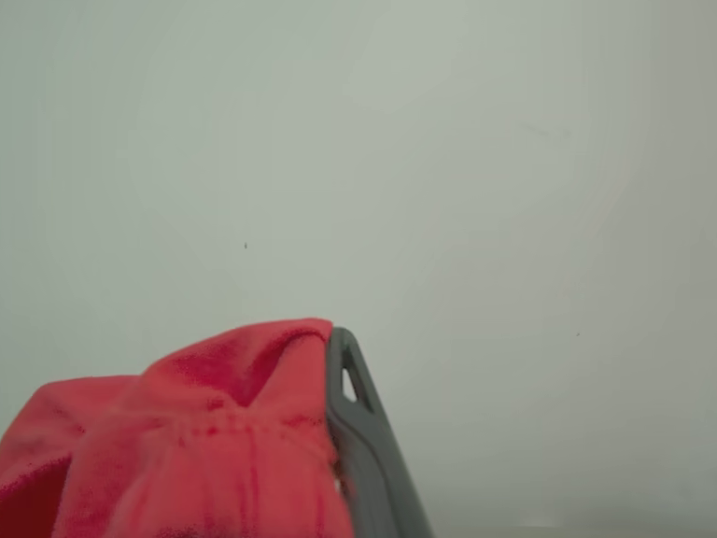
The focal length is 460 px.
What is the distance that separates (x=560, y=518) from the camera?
767mm

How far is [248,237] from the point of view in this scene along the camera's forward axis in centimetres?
62.5

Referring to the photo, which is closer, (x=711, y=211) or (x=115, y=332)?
(x=115, y=332)

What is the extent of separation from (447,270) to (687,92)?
1.419ft

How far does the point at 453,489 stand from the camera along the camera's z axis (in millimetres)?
730

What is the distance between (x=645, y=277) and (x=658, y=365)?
154 millimetres

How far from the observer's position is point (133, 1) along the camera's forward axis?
0.566 m

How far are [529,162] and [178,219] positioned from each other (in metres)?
0.494

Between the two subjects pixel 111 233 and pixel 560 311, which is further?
pixel 560 311

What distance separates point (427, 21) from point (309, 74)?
0.552ft

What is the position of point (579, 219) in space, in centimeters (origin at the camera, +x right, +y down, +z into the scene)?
(32.3, -7.3, 69.6)

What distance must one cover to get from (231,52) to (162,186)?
191mm

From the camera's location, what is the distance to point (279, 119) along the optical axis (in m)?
0.613

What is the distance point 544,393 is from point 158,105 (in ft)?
2.306

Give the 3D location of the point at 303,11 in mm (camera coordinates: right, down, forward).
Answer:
(-71, -325, 601)

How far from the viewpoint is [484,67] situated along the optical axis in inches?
25.42

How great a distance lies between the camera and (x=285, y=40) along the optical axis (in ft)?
1.973

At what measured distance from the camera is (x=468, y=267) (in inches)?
26.76

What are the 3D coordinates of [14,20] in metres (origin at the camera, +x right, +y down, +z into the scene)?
(-0.421, -0.306, 0.544)

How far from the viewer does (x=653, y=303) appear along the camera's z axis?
733 mm

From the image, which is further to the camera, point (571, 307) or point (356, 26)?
point (571, 307)
